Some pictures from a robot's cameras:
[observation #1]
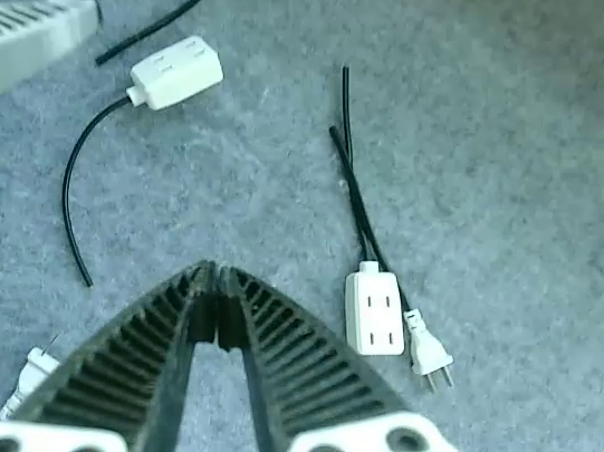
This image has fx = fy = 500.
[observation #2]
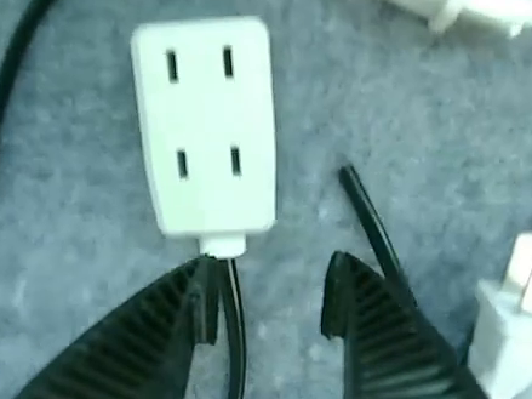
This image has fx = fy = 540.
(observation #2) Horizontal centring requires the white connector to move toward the left.
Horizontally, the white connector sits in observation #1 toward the left.
